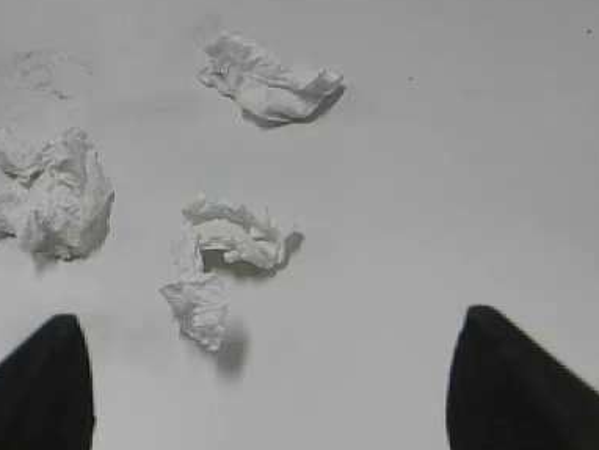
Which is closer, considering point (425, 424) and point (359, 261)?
point (425, 424)

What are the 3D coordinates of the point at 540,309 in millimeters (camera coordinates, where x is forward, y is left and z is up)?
(359, -111, -39)

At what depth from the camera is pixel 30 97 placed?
1.441 feet

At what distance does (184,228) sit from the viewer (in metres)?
0.38

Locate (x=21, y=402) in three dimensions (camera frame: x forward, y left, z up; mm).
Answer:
(91, 33, -21)

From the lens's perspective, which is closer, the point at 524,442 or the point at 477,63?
the point at 524,442

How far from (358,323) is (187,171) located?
0.414ft

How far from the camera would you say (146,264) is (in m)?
0.37

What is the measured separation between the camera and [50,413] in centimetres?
10.0

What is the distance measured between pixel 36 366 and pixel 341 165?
32.3cm

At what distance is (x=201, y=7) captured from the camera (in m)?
0.50

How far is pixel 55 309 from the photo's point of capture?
348 mm

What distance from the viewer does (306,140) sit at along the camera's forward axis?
424 mm

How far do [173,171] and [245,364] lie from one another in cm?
12.2

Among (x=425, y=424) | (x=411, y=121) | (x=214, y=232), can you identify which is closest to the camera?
(x=425, y=424)

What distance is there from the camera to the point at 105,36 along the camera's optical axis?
18.82 inches

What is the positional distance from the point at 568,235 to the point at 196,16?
26.7cm

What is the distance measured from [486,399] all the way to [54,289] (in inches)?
11.22

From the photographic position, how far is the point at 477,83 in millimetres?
460

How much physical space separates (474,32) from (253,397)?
290mm

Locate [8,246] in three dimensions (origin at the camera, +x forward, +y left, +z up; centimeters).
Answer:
(36.9, 14.0, -1.1)

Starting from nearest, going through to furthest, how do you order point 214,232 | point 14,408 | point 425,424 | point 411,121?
point 14,408 → point 425,424 → point 214,232 → point 411,121

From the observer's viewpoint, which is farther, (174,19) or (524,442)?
(174,19)
